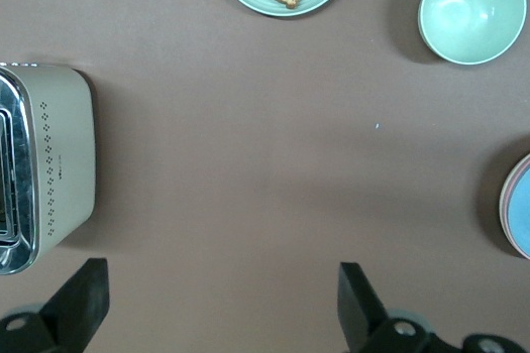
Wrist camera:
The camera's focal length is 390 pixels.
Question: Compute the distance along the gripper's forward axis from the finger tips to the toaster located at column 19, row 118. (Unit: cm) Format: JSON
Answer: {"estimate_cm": 27.9}

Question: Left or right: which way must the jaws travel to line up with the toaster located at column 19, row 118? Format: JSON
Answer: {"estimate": "left"}

